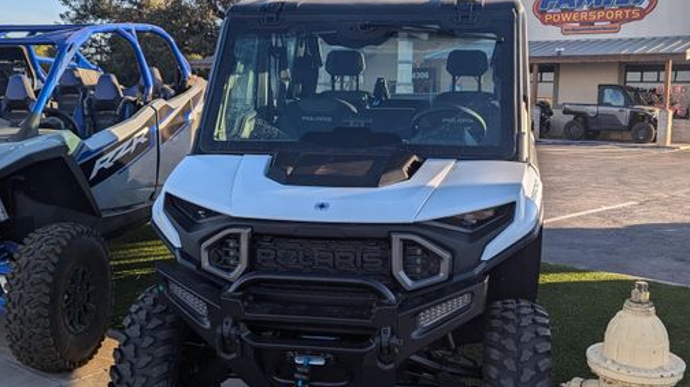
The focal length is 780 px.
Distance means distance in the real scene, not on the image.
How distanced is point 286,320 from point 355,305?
270mm

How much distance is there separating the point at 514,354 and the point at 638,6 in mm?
29418

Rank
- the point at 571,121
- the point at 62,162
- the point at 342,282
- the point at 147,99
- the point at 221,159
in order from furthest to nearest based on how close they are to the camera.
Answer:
the point at 571,121 → the point at 147,99 → the point at 62,162 → the point at 221,159 → the point at 342,282

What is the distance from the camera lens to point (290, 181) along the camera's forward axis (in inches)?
128

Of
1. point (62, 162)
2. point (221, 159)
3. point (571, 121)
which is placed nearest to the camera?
point (221, 159)

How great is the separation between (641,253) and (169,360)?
6.39 metres

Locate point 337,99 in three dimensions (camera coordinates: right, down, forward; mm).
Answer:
(-38, -475, 3915)

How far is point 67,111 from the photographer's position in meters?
7.00

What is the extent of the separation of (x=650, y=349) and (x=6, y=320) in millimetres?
3521

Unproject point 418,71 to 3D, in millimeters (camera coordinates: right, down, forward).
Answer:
(368, -612, 3916)

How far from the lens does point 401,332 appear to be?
9.55ft

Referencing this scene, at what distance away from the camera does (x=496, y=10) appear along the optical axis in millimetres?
3804

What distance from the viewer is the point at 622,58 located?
27451 millimetres

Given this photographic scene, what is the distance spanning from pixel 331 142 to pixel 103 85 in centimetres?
320

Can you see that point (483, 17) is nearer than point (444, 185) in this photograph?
No

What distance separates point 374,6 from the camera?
12.7ft

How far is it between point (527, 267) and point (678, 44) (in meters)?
26.5

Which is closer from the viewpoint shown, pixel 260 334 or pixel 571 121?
pixel 260 334

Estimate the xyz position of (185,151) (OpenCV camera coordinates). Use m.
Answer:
(-1.46, -0.39, 7.11)

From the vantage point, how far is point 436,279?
9.78 feet

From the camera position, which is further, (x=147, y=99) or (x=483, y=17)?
(x=147, y=99)

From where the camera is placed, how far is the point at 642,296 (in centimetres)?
276

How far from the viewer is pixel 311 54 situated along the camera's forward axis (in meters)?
3.98
